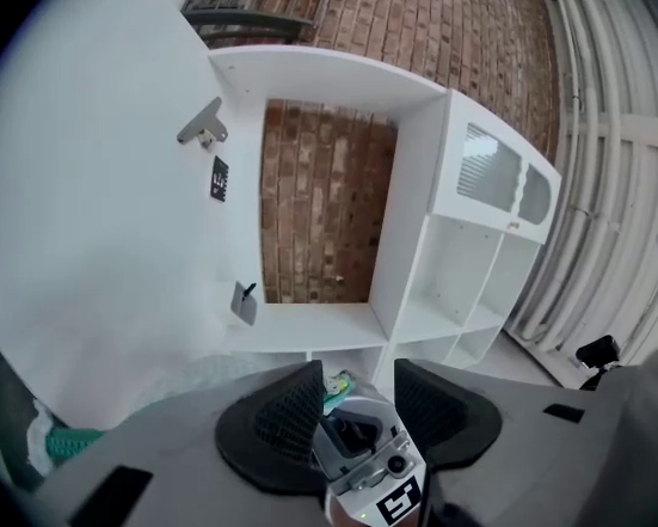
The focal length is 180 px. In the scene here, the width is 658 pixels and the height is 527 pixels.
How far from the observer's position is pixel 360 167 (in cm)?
61.1

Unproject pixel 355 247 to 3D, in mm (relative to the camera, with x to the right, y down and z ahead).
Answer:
(107, -65, 735)

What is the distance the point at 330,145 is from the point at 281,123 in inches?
7.22

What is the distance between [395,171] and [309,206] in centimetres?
32.3

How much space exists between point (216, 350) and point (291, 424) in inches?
19.10

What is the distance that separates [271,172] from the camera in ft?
1.949

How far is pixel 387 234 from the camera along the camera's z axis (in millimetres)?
585

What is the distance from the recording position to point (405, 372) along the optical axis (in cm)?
7.5

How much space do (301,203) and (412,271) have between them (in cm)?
45.1

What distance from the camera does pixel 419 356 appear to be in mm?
769

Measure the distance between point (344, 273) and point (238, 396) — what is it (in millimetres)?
729

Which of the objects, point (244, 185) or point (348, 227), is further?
point (348, 227)

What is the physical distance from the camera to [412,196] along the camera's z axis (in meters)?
0.435

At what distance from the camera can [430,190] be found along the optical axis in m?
0.361

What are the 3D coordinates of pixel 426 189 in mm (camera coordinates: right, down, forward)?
(227, -179, 373)

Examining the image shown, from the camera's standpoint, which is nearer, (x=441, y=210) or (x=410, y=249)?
(x=441, y=210)

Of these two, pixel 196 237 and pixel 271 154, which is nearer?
pixel 196 237

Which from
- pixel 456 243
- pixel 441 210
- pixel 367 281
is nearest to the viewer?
pixel 441 210

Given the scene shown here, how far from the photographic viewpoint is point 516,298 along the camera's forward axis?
1.818 feet

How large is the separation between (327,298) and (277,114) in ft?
2.467

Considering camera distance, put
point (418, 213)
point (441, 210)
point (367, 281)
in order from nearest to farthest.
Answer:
point (441, 210) < point (418, 213) < point (367, 281)

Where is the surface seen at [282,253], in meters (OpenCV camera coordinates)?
(-0.185, -0.038, 0.717)

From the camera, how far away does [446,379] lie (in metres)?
0.055
